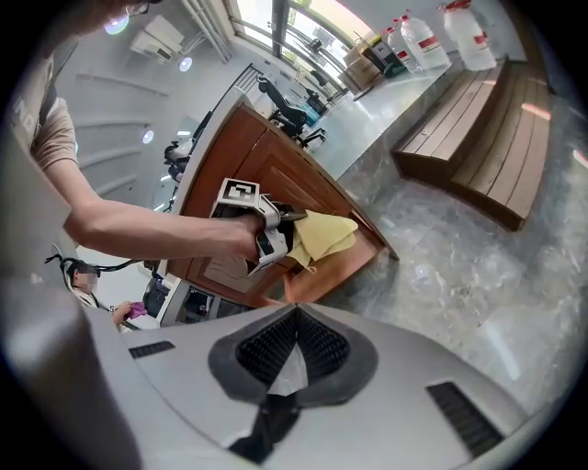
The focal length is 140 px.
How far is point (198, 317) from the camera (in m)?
1.155
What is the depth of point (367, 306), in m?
0.547
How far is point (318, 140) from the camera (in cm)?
161.6
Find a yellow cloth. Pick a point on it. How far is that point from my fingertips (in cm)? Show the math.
Where the fingertips would meet: pixel (288, 300), depth ≈ 10.7 cm
Yellow cloth: pixel (322, 235), depth ≈ 31.8 cm
Forward = object depth - fingertip depth = 31.8 - 10.7 = 21.1 cm
Right of the fingertips ≈ 6.5 cm
Down from the fingertips ≈ -5.3 cm
Total distance = sqrt(forward^2 + right^2 + down^2) = sqrt(21.1^2 + 6.5^2 + (-5.3)^2) = 22.7 cm
